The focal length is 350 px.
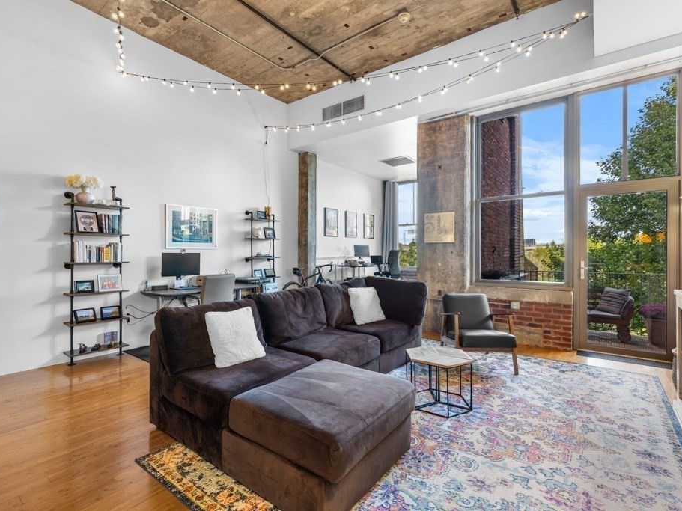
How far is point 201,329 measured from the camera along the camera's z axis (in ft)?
7.87

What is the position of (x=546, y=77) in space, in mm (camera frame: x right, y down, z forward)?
(2451, -2131, 4297)

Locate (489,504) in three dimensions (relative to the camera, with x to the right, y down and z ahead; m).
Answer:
(0.72, 1.22, 1.74)

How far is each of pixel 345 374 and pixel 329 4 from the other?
4109mm

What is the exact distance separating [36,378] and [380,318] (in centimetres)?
355

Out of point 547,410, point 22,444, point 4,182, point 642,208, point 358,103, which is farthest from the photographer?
point 358,103

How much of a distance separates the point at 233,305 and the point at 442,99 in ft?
13.6

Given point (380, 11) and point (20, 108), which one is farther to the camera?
point (380, 11)

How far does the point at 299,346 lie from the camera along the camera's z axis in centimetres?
293

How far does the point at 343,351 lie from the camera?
9.63 ft

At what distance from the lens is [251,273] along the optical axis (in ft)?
20.0

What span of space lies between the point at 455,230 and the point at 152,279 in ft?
14.5

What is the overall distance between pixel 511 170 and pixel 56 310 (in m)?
6.11

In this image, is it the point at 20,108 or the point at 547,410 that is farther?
the point at 20,108

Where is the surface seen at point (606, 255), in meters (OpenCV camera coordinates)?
(3.21, 0.00, 4.40)

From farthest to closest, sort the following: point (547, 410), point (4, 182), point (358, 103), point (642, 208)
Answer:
point (358, 103), point (642, 208), point (4, 182), point (547, 410)

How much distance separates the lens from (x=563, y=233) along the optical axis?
4737mm

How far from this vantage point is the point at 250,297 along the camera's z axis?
3.15 m

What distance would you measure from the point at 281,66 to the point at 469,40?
2.74 metres

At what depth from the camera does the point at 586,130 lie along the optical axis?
179 inches

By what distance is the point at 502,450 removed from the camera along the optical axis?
2.24m

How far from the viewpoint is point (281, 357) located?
2626 millimetres

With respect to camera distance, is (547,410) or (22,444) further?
(547,410)
